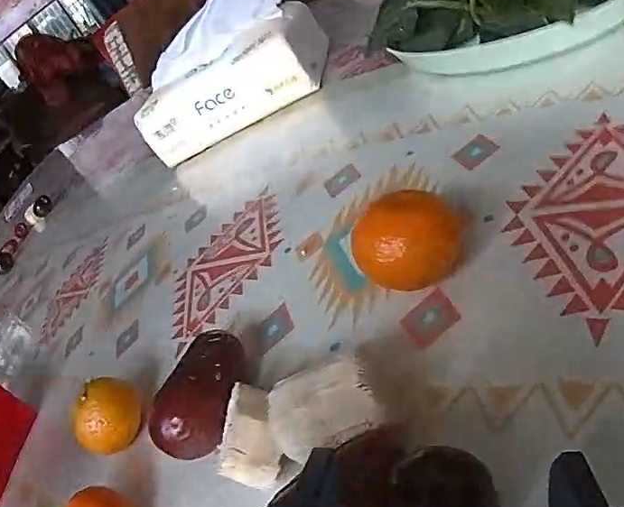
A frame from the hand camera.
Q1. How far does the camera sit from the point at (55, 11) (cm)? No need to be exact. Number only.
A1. 560

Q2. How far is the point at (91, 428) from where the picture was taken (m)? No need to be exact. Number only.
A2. 0.21

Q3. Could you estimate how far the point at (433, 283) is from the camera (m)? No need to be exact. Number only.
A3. 0.19

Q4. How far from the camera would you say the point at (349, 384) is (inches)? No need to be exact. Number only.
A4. 6

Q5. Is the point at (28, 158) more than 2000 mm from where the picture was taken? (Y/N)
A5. Y

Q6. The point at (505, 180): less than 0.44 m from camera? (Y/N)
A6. Y

